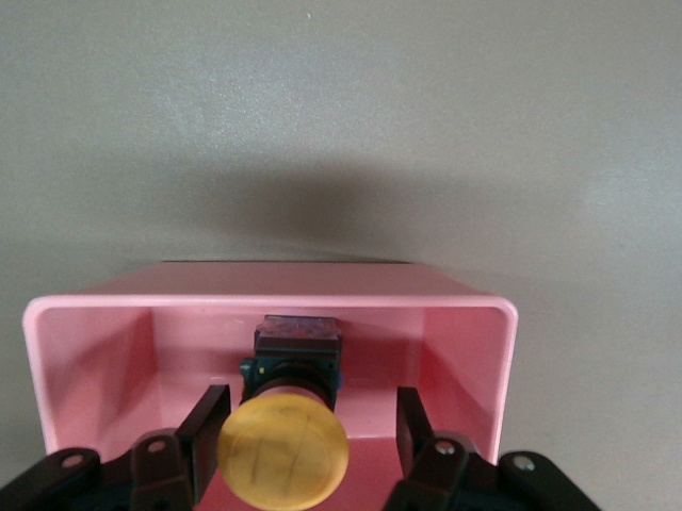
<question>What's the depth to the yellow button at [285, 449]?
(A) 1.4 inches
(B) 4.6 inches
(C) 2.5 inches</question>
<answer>B</answer>
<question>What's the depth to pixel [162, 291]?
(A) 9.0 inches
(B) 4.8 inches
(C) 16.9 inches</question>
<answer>B</answer>
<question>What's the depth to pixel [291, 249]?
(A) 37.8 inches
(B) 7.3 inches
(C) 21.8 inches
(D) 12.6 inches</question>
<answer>B</answer>
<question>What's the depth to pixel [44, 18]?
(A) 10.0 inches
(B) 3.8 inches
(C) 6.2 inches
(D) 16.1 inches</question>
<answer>C</answer>
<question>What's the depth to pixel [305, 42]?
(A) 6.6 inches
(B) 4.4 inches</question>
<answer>A</answer>
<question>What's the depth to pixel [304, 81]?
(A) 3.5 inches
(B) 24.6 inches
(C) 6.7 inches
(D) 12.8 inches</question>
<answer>C</answer>
